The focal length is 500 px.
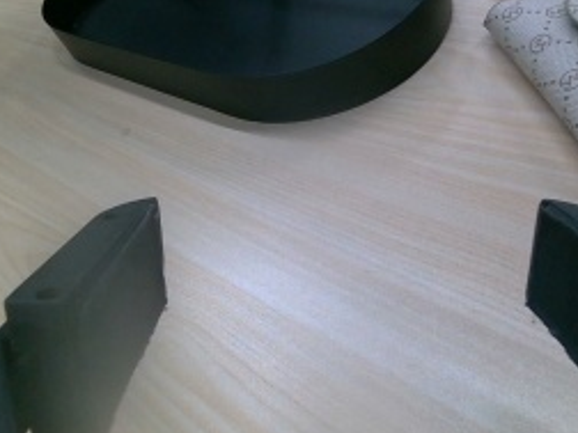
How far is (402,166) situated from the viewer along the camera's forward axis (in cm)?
20.4

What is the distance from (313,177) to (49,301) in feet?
0.52

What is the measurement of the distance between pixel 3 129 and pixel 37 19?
140mm

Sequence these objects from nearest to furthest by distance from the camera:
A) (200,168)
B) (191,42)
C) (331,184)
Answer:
(331,184), (200,168), (191,42)

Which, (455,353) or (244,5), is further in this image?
(244,5)

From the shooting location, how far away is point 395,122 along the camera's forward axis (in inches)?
8.65

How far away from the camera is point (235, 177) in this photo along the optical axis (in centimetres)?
23.0

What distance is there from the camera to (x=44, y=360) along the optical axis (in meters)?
0.07

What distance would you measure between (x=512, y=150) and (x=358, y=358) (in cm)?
10.2

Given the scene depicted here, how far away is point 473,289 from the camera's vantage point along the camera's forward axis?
0.17m

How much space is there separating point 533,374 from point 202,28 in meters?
0.27

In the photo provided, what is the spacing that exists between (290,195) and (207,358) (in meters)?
0.07

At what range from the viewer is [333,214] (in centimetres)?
20.1

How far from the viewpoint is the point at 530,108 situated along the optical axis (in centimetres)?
20.2

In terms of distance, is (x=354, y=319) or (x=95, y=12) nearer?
(x=354, y=319)

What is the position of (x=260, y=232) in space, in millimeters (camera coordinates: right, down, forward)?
(-12, 6, 206)

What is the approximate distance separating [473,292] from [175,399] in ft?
0.35

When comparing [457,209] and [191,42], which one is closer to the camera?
[457,209]

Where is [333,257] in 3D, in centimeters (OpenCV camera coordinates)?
(1.7, 1.5, 18.9)

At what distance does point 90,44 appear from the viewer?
295 millimetres

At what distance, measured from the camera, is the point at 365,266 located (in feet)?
0.60

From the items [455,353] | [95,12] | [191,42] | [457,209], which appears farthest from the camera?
[95,12]

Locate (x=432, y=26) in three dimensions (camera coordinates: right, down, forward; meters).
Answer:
(0.067, -0.089, 0.227)
